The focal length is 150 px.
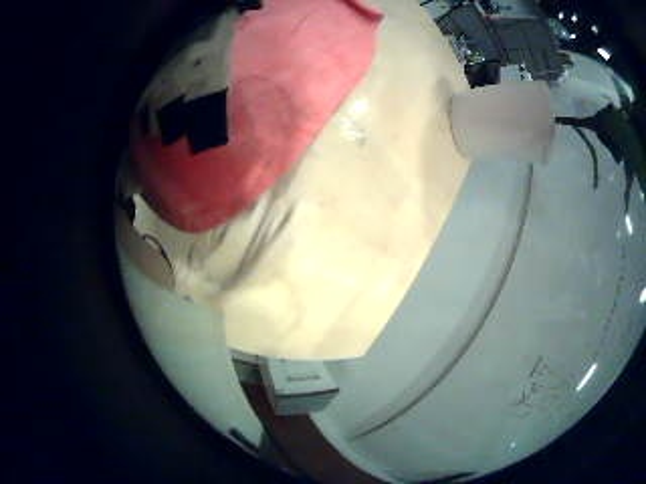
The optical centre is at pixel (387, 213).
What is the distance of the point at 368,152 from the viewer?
0.605 feet

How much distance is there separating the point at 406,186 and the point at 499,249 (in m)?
0.627

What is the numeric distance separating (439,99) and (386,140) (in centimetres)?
17.2

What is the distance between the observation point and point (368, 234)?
0.212 metres

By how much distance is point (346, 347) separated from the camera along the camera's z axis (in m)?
0.232

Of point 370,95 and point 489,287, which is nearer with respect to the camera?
point 370,95

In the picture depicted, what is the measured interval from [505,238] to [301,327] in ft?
2.602

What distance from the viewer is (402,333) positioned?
0.634 m

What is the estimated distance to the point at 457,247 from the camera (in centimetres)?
71.0

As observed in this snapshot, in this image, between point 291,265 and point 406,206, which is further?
point 406,206

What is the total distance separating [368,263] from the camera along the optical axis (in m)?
0.223

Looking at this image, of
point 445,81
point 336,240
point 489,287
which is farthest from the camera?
point 489,287

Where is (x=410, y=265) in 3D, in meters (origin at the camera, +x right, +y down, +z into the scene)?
(0.047, 0.105, 0.293)

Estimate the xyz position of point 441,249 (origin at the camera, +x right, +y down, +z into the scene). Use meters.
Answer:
(0.281, 0.188, 0.755)

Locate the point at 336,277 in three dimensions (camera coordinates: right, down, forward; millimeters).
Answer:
(-70, 88, 192)

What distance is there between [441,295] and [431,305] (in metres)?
0.070

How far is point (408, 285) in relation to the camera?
307mm

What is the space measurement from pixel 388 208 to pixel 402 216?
0.036 metres

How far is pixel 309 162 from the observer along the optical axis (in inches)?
5.65

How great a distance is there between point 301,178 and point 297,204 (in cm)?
2.8

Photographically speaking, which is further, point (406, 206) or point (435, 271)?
point (435, 271)

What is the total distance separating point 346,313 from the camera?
8.48 inches

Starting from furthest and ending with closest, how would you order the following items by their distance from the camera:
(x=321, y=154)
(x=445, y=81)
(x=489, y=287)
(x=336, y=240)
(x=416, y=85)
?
(x=489, y=287) → (x=445, y=81) → (x=416, y=85) → (x=336, y=240) → (x=321, y=154)
